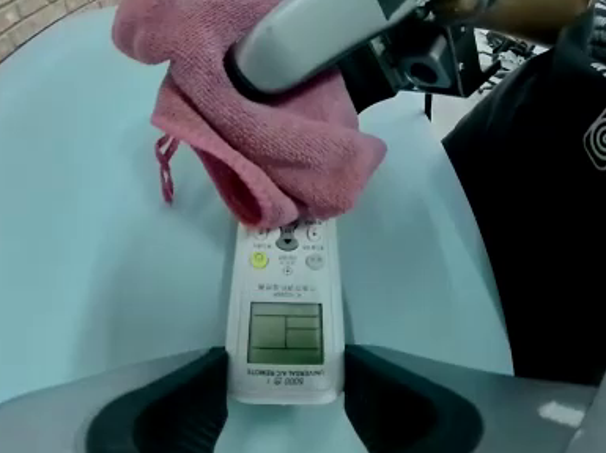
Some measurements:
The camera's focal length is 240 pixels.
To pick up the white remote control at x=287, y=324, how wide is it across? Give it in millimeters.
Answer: About 38 mm.
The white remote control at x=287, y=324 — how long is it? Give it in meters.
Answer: I'd put the white remote control at x=287, y=324 at 0.059 m.
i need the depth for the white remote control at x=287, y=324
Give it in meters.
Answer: Roughly 0.073 m from the viewpoint.
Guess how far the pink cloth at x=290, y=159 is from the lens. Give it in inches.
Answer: Maybe 3.3 in.
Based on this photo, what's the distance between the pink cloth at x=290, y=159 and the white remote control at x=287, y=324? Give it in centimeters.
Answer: Around 5.7 cm.
